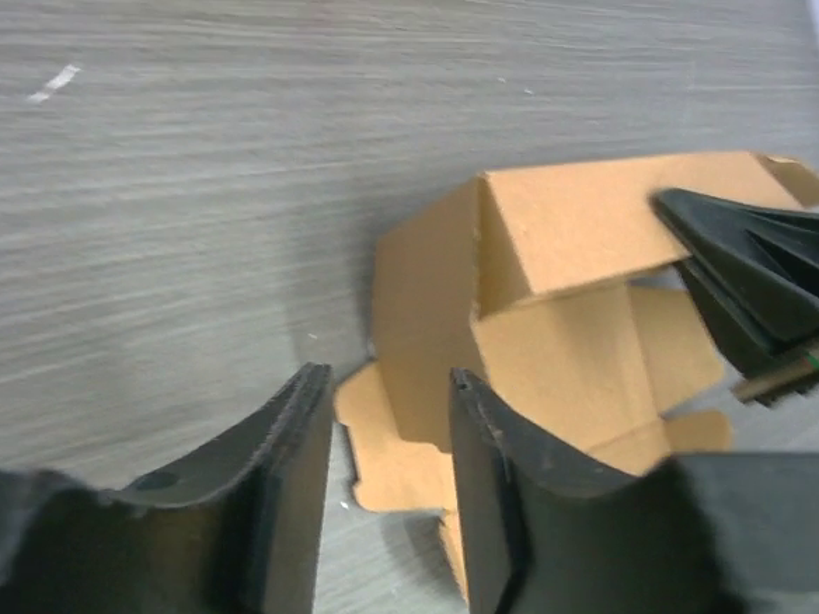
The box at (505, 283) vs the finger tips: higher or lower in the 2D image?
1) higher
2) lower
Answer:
1)
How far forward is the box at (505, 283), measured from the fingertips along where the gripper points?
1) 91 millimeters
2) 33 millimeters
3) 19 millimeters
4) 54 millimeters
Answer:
4)
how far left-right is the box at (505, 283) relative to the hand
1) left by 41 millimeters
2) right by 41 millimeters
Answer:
2)
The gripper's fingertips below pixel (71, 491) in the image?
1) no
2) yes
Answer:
1)
